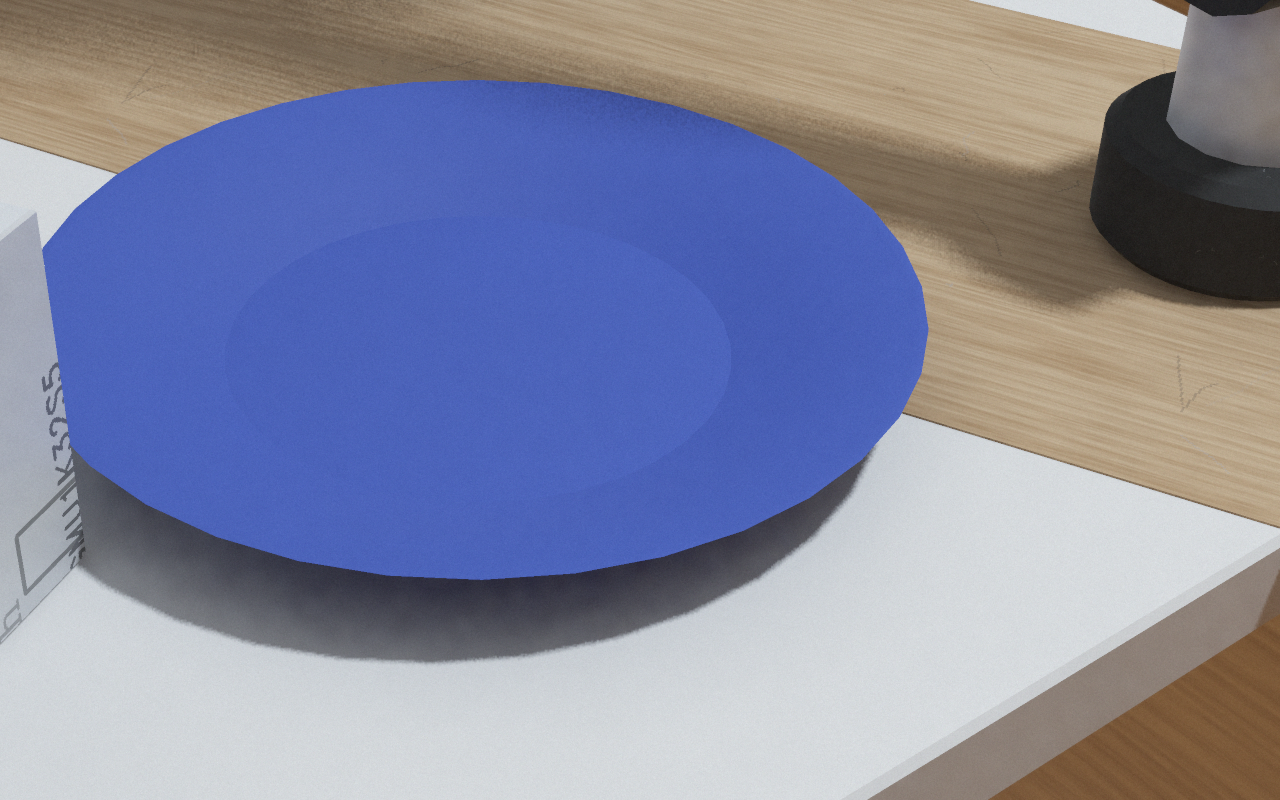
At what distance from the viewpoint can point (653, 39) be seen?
709 mm

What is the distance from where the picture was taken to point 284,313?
0.56 m

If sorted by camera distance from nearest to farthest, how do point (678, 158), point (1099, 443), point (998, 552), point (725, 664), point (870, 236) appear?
point (725, 664)
point (998, 552)
point (1099, 443)
point (870, 236)
point (678, 158)

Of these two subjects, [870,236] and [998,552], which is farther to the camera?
[870,236]

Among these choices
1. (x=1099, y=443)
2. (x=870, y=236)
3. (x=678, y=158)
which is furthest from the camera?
(x=678, y=158)

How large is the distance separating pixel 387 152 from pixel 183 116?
0.08 metres

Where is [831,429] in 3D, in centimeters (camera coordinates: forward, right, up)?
(50.7, 4.5, -0.7)

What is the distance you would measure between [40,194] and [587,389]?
0.605 feet

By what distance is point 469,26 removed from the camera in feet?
2.34

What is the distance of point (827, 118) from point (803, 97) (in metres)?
0.01

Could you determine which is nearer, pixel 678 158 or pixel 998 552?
pixel 998 552

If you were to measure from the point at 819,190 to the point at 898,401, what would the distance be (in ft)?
0.33

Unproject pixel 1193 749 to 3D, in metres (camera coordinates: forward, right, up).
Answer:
(1.409, 0.364, -0.230)

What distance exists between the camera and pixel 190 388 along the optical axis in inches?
20.74

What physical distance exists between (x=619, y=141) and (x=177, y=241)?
13.1cm

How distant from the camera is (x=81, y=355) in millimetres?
519

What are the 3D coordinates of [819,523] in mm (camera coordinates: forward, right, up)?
(507, 42, -29)

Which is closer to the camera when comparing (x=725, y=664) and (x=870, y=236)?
(x=725, y=664)

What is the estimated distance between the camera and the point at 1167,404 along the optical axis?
1.807 ft

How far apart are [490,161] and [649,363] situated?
0.330ft

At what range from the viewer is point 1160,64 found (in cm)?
70.9

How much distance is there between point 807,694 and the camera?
0.46 m

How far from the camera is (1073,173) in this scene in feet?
2.12
